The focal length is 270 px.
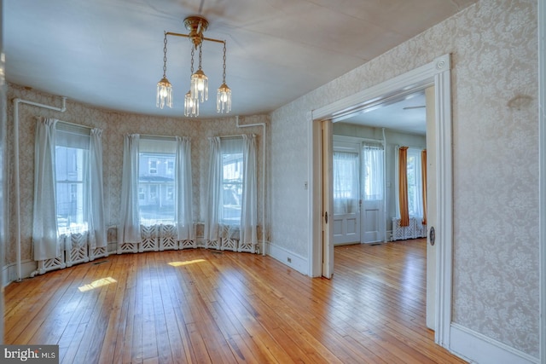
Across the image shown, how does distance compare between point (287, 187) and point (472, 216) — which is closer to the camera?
point (472, 216)

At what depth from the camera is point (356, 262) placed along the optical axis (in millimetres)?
4801

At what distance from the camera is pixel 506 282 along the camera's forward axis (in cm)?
186

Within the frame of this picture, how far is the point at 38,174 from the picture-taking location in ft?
13.0

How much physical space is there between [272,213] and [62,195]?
3397 millimetres

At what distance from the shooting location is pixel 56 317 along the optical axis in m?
2.70

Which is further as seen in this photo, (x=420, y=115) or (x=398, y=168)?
(x=398, y=168)

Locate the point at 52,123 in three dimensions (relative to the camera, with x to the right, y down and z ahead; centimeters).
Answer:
(-330, -88, 411)

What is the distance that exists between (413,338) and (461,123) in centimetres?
185

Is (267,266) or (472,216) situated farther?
(267,266)

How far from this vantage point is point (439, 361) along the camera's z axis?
2.05 meters

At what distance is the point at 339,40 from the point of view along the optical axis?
8.29ft

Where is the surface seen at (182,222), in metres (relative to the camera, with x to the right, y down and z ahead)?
(-1.80, 0.82, 5.48)

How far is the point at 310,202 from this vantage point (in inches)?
154

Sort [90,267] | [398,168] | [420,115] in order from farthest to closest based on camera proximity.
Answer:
[398,168] > [420,115] > [90,267]

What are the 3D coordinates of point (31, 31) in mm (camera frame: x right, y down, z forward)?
(-2101, -1312, 2383)

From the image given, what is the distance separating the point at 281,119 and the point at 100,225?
143 inches

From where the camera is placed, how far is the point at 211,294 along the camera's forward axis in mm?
3299

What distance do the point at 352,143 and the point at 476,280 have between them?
4.61m

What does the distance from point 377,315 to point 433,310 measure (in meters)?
0.53

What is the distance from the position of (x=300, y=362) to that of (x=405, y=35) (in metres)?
2.86

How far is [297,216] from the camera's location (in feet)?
14.1

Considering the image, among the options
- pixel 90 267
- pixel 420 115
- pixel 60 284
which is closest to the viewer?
pixel 60 284
